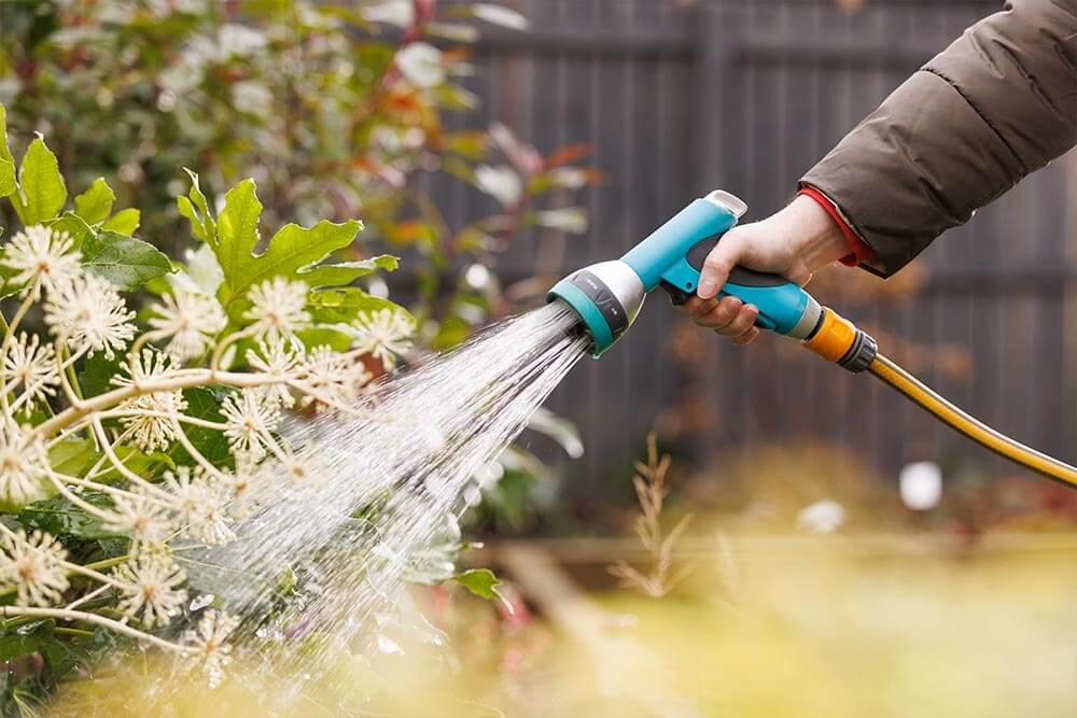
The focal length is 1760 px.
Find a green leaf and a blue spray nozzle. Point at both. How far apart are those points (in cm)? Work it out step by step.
Green leaf: pixel (282, 249), depth ≈ 109.6 cm
Blue spray nozzle: pixel (681, 277), depth ≈ 130.9 cm
Gap across the image ≈ 26.6 cm
Depth gap = 130.9 − 109.6 = 21.3 cm
Distance = √(gap across the image² + depth gap²) = √(26.6² + 21.3²) = 34.1 cm
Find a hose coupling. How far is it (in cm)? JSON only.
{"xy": [841, 342], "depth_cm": 134.0}
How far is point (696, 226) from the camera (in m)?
1.304
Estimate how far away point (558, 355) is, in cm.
126.5
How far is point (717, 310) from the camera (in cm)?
132.9
